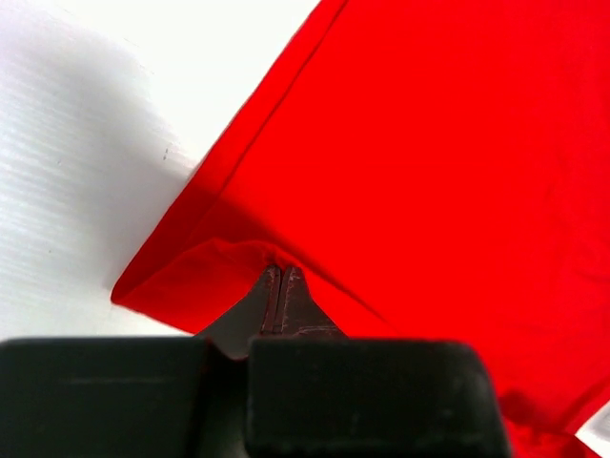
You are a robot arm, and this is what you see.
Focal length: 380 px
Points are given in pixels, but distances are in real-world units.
Operator: How much is the distance from pixel (579, 49) to pixel (125, 310)?
Robot: 12.4 inches.
Operator: How much is the distance from pixel (271, 186) to pixel (168, 93)?
Robot: 2.7 inches.
Operator: How much is the distance from pixel (213, 86) to pixel (509, 293)?
Robot: 11.5 inches.
Operator: If I'm looking through this camera, how far away is pixel (213, 86)?
Robot: 6.8 inches.
Operator: Tell me the distance from the camera to pixel (509, 293).
Robot: 12.6 inches.
